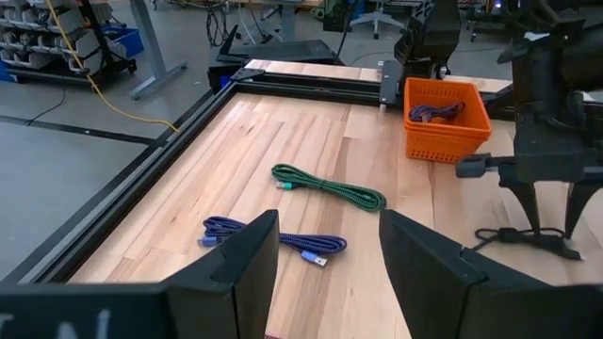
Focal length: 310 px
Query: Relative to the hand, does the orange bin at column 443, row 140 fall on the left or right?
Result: Right
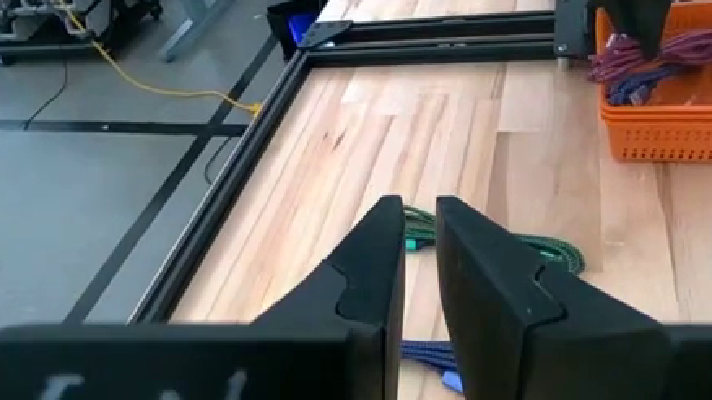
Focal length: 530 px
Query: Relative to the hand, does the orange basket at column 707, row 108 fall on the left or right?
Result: Right
